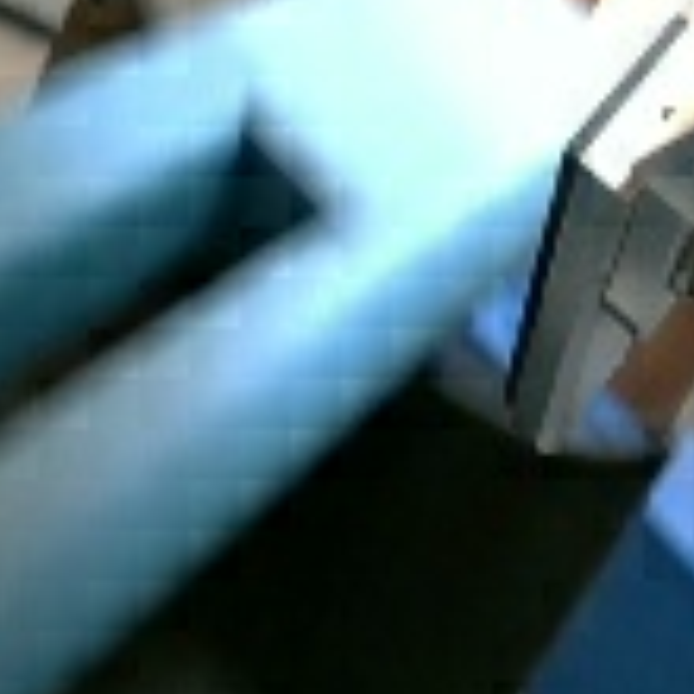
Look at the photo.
Input: Distance of the point at (425, 116) from the lens?
A. 0.289m
B. 0.153m
C. 1.029m
D. 0.545m
Output: B.
Input: Say the depth of the point at (400, 3).
A. 0.417m
B. 0.107m
C. 0.265m
D. 0.168m
Output: D.
Input: how far is it the point at (659, 167) to the point at (482, 148)
A. 0.049m
B. 0.072m
C. 0.034m
D. 0.105m
Output: A.
Input: The point at (482, 148) and the point at (659, 167): which one is nearer to the camera?
A. the point at (482, 148)
B. the point at (659, 167)
Output: B.
Input: Work out how far the point at (501, 406) is from the camera's viewpoint.
A. 0.148m
B. 0.284m
C. 0.545m
Output: A.
Input: How far is the point at (205, 167) from where the picture was taken?
A. 0.231m
B. 0.137m
C. 0.391m
D. 0.081m
Output: B.
